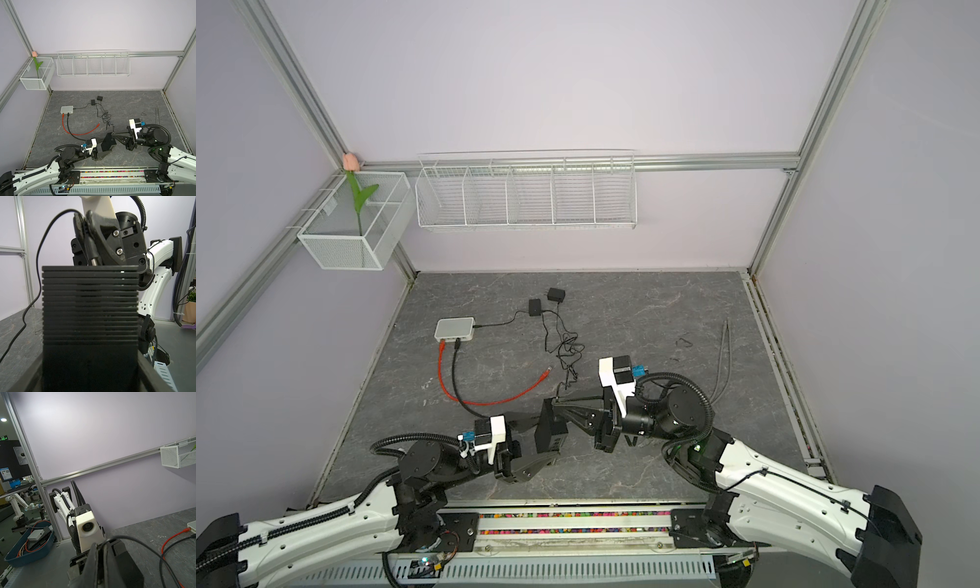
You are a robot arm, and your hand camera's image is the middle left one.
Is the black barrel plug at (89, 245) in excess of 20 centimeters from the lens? No
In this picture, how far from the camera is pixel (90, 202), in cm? Roughly 15.5 centimeters from the viewpoint.
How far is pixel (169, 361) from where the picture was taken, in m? It's 0.421 meters away.
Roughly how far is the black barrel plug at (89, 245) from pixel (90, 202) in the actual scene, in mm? 111 millimeters
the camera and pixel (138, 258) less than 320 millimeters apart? Yes
